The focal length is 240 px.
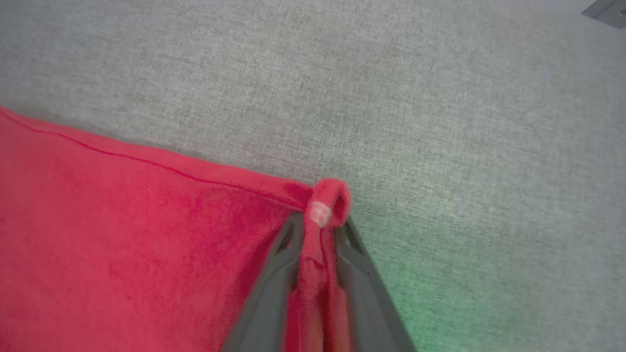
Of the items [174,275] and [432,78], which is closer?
[174,275]

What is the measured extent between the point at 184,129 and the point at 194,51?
0.043 m

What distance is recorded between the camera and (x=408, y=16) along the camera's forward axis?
13.5cm

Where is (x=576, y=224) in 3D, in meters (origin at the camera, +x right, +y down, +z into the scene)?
(0.136, 0.025, 0.118)

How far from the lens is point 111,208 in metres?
0.100

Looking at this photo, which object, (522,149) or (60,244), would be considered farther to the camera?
(522,149)

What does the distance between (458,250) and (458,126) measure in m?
0.061

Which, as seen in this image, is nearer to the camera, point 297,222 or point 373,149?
point 297,222

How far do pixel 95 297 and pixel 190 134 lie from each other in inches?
3.03

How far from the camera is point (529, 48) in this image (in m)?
0.137

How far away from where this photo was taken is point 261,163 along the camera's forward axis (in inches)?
4.41

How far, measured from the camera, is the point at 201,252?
9.8cm

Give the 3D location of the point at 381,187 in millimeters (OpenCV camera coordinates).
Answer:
(32, 6, 113)

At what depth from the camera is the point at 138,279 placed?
0.314ft

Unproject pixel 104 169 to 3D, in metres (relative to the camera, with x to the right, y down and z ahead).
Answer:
(-0.090, -0.002, 0.102)

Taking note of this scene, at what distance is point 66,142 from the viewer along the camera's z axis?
0.104 metres

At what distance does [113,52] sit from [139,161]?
66mm

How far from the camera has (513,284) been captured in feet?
0.361

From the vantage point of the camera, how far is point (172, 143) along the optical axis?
11.1 centimetres

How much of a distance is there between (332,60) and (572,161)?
14.0 cm

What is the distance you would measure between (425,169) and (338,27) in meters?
0.088
